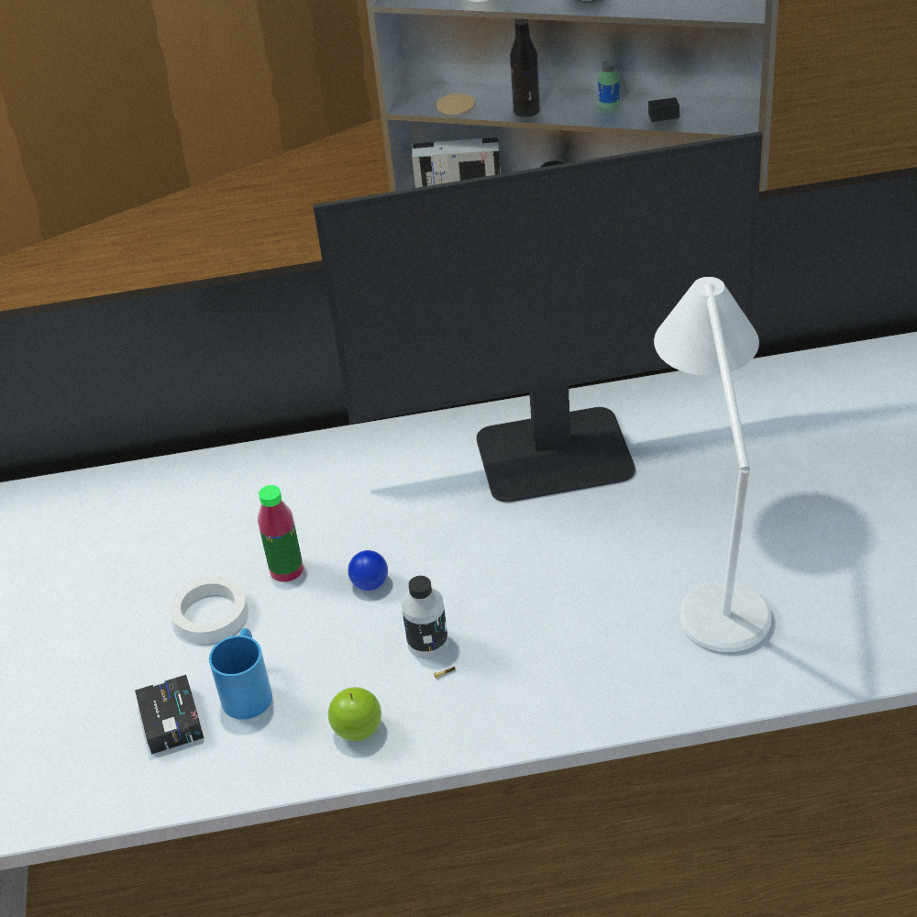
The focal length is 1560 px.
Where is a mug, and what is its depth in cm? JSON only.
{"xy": [240, 676], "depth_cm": 199.2}
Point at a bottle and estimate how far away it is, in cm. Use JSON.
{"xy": [425, 619], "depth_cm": 204.8}
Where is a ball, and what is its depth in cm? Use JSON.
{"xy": [368, 569], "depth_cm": 216.5}
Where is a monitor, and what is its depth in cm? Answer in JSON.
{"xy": [534, 293], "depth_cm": 216.7}
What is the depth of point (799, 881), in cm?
261.0
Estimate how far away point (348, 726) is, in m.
1.97
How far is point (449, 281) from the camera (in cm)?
212.9
